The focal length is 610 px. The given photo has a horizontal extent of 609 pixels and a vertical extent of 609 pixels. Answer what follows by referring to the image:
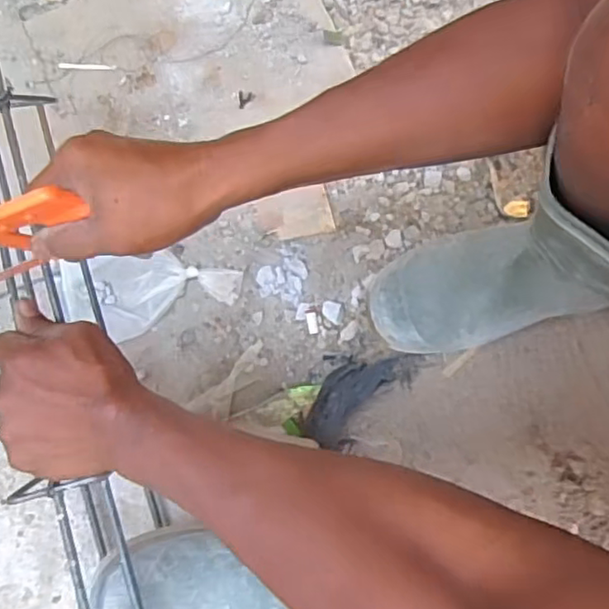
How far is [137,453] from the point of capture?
0.38 m

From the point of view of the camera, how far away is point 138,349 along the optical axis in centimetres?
62.8

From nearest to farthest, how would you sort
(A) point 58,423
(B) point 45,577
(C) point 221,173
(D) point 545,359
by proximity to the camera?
1. (C) point 221,173
2. (A) point 58,423
3. (B) point 45,577
4. (D) point 545,359

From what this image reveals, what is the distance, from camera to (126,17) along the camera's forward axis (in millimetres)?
662

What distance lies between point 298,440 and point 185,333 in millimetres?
156

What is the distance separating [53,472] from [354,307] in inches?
12.46

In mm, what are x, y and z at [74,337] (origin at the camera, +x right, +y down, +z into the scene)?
(-157, 21, 411)

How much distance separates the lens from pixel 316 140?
335mm

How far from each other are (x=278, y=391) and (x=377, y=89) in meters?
0.34

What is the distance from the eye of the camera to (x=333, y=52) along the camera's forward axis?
2.126ft

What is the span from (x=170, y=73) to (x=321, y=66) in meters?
0.17

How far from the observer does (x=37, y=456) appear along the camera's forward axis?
398 millimetres

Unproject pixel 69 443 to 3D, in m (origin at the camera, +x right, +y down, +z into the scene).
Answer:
(-0.151, 0.087, 0.394)

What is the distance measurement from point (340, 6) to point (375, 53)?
0.233 feet

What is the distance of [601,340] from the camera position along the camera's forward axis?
0.59 meters

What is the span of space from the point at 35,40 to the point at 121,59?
11.5cm

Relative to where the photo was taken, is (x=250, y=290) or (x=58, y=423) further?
(x=250, y=290)

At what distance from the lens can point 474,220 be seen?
2.028 ft

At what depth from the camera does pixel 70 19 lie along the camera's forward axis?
0.68 m

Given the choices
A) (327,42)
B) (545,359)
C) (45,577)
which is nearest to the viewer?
(45,577)

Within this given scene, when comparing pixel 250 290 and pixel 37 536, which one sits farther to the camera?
pixel 250 290

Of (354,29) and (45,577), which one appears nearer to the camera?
(45,577)

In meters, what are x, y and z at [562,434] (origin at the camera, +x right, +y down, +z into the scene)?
(0.229, 0.112, 0.573)
